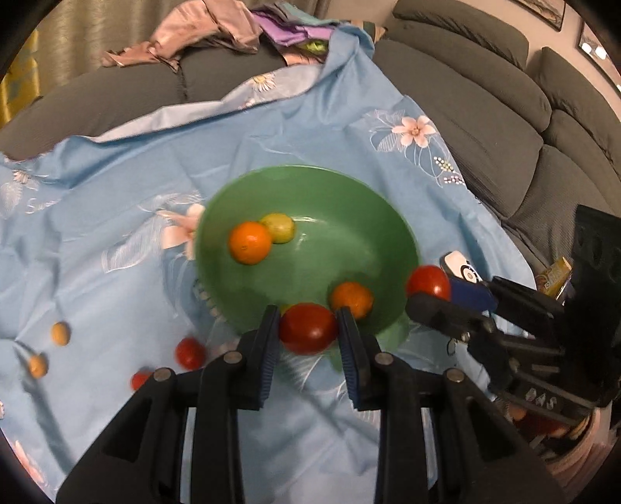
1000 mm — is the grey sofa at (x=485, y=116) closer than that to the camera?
Yes.
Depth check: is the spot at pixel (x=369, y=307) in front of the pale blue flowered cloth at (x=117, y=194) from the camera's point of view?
Yes.
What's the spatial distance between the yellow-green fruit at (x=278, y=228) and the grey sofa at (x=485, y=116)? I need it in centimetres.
70.5 cm.
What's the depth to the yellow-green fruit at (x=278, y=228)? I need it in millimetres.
265 mm.
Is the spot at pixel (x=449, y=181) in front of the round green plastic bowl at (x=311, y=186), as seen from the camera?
No.
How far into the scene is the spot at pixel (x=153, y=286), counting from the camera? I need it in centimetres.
21.3 cm.
